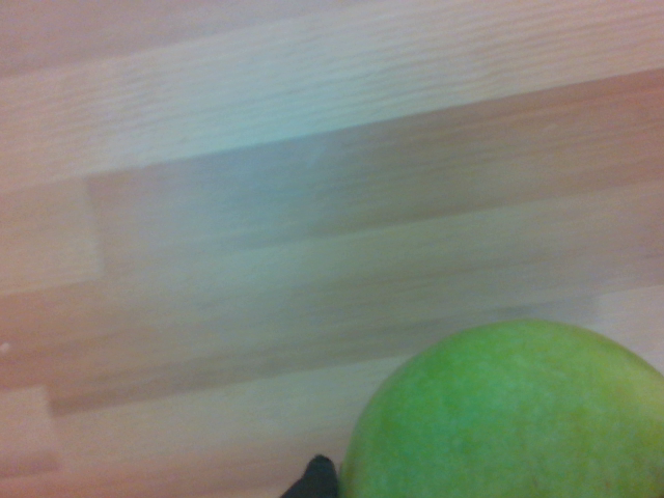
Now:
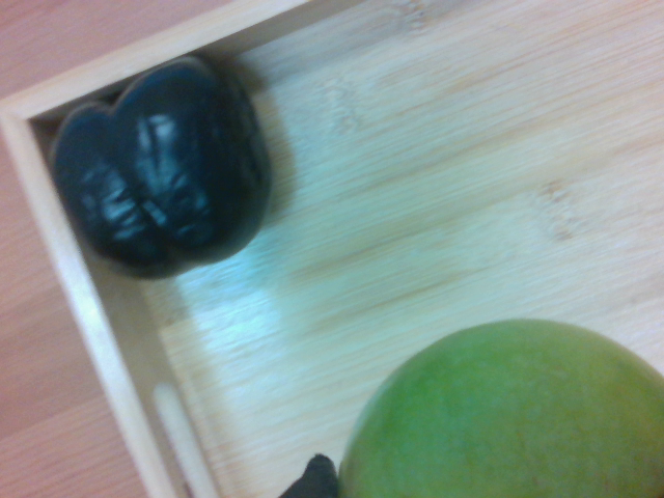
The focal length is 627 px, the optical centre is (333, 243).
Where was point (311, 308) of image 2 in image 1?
out of view
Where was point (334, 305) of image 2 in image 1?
out of view
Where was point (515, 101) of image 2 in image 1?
out of view
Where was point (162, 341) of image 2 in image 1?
out of view
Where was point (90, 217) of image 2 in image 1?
out of view
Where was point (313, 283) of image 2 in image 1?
out of view
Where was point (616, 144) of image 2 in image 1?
out of view
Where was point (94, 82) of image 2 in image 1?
out of view
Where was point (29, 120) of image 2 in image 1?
out of view
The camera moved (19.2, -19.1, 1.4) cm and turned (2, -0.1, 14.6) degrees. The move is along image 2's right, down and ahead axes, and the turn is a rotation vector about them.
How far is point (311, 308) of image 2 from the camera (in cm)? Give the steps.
Match in image 1: out of view, so can't triangulate
Depth ≈ 22.4 cm
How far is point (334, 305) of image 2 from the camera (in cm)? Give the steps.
Match in image 1: out of view, so can't triangulate
Depth ≈ 22.3 cm
